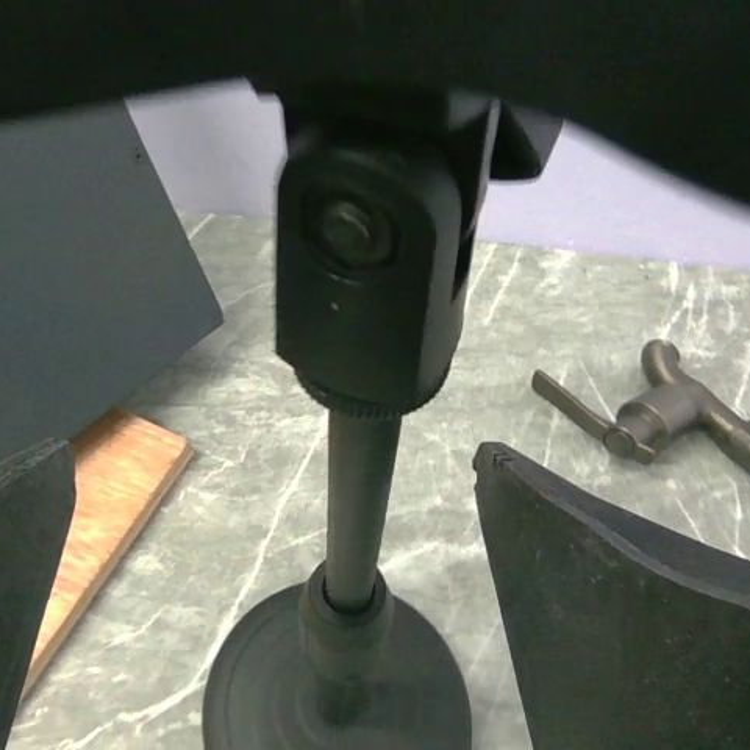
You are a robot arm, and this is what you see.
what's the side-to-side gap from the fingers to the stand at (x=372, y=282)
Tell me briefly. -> About 0.5 inches right, I think.
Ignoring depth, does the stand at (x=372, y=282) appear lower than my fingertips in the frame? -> No.
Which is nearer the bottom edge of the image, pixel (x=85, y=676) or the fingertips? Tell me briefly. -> Pixel (x=85, y=676) is nearer the bottom of the image than the fingertips.
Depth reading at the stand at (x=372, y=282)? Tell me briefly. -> Estimated at 2.9 inches.
